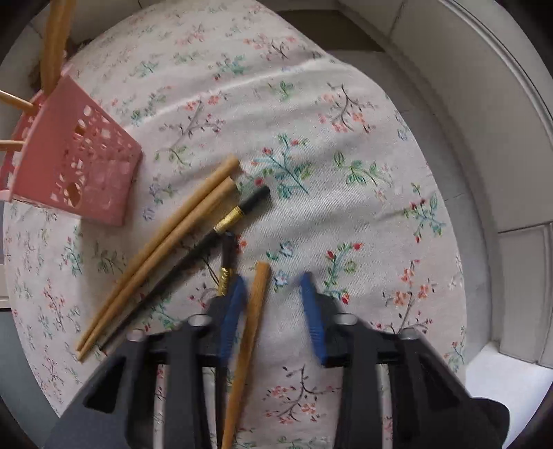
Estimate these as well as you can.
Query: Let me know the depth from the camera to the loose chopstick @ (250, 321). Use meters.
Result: approximately 0.119 m
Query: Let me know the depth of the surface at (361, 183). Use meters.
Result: approximately 0.132 m
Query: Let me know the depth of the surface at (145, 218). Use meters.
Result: approximately 0.133 m
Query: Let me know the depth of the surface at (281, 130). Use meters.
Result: approximately 0.138 m
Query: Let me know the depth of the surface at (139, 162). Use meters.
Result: approximately 0.139 m
